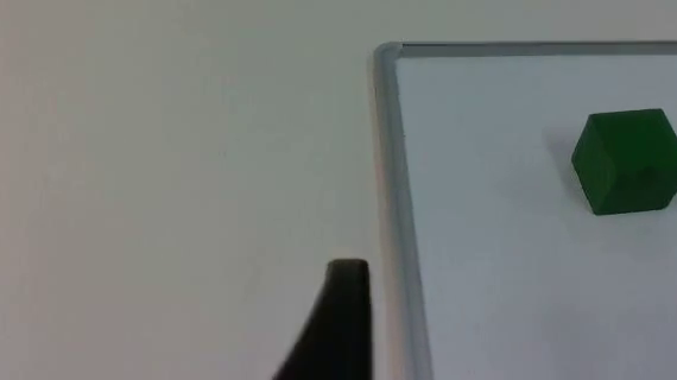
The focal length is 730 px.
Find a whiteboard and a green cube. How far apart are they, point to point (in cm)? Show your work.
Whiteboard: pixel (542, 290), depth ≈ 45.1 cm
Green cube: pixel (632, 163), depth ≈ 44.7 cm
Offset in the image plane ≈ 9.5 cm
Depth offset = 45.1 - 44.7 = 0.4 cm
Total distance = sqrt(offset in the image plane^2 + depth offset^2) = sqrt(9.5^2 + 0.4^2) = 9.5 cm
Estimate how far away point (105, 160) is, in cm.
50.4
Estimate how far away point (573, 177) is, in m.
0.510
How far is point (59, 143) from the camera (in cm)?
51.2
